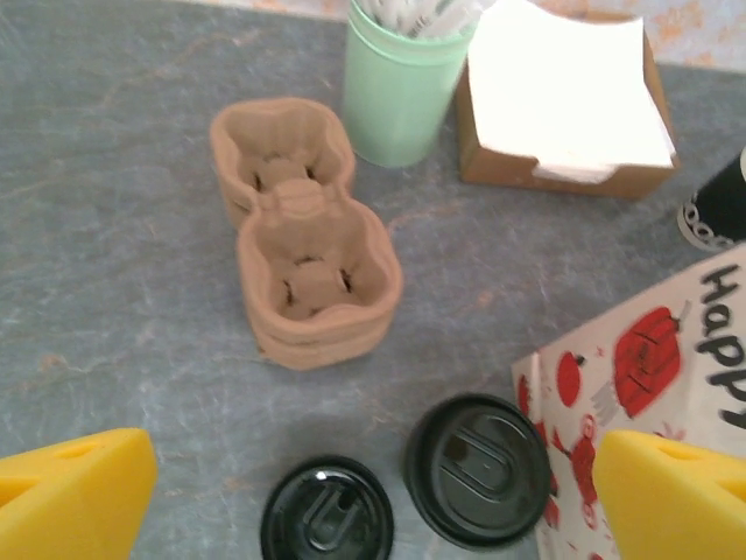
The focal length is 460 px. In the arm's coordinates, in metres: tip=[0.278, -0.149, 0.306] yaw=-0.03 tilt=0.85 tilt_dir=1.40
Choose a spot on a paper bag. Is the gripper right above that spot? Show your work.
Paper bag: at (656, 366)
Where the gripper would land: (324, 463)
Offset right in the picture ≈ 0.152 m
Offset up in the picture ≈ 0.040 m
Picture right, in the arm's axes = (cos(yaw), sin(yaw)) = (cos(-0.03), sin(-0.03)) = (1.000, -0.030)
Picture up, in the arm's axes = (-sin(yaw), cos(yaw)) = (0.030, 1.000)
Move = offset right * picture right + offset up * picture up = 0.152 * (1.000, -0.030) + 0.040 * (0.030, 1.000) = (0.153, 0.035) m
Target = tip + move = (0.278, -0.149) + (0.153, 0.035) = (0.431, -0.114) m
Distance to move = sqrt(0.153^2 + 0.035^2) = 0.157 m
Lined up (within 0.02 m)? 0.157 >= 0.02, so no
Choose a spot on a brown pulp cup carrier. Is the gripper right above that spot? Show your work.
Brown pulp cup carrier: at (322, 282)
Where the gripper would land: (324, 463)
Offset right in the picture ≈ -0.005 m
Offset up in the picture ≈ 0.127 m
Picture right, in the arm's axes = (cos(yaw), sin(yaw)) = (cos(-0.03), sin(-0.03)) = (1.000, -0.030)
Picture up, in the arm's axes = (-sin(yaw), cos(yaw)) = (0.030, 1.000)
Move = offset right * picture right + offset up * picture up = -0.005 * (1.000, -0.030) + 0.127 * (0.030, 1.000) = (-0.001, 0.127) m
Target = tip + move = (0.278, -0.149) + (-0.001, 0.127) = (0.277, -0.022) m
Distance to move = sqrt((-0.001)^2 + 0.127^2) = 0.127 m
Lined up (within 0.02 m)? 0.127 >= 0.02, so no
